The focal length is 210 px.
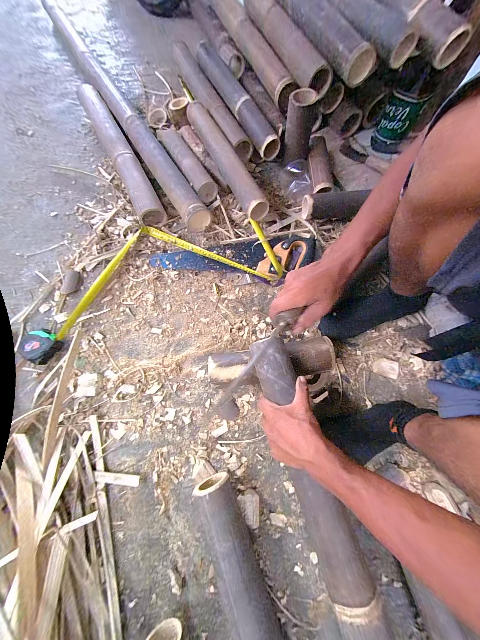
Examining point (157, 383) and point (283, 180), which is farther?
point (283, 180)

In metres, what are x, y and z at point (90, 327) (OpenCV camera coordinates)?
(-0.399, 0.020, 0.554)

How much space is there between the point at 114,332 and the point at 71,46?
4.009 ft

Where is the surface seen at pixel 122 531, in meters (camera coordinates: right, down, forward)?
(-0.242, 0.435, 0.426)

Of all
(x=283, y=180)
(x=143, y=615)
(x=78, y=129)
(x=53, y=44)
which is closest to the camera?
(x=143, y=615)

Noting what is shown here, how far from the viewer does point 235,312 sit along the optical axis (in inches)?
21.91

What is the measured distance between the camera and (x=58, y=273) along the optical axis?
59.5 cm

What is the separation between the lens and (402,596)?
387 mm

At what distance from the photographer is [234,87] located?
2.095ft

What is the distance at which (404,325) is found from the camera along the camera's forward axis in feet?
1.713

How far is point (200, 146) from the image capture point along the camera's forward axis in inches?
26.12

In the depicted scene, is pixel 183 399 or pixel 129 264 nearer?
pixel 183 399

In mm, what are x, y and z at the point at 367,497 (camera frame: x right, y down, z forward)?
(155, 215, 252)

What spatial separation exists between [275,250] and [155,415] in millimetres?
503

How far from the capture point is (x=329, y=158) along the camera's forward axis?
0.637m

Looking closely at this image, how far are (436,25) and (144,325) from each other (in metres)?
0.950

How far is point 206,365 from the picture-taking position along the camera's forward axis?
52.0cm

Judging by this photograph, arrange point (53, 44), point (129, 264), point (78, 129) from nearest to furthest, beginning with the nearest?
point (129, 264) < point (78, 129) < point (53, 44)

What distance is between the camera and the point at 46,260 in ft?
2.032

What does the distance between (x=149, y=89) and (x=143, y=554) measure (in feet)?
4.764

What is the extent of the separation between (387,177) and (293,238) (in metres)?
0.238

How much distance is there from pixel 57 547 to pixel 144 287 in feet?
1.839

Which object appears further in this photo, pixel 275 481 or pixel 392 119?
pixel 392 119
